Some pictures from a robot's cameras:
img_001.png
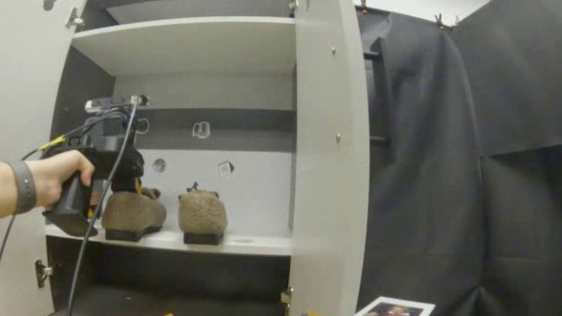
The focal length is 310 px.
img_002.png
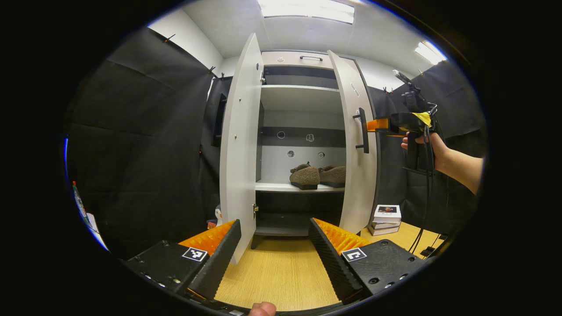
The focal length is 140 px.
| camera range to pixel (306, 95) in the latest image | 54.8cm |
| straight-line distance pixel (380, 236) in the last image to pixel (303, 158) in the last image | 61.7cm |
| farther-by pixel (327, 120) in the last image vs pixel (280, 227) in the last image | 25.6cm |
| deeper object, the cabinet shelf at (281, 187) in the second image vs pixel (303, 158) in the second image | pixel (303, 158) in the second image |
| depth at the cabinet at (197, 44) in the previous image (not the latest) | 60.4cm |
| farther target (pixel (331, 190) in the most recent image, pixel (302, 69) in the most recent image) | pixel (302, 69) in the most recent image |
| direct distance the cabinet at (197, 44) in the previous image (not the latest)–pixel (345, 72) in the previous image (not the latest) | 46.4cm |
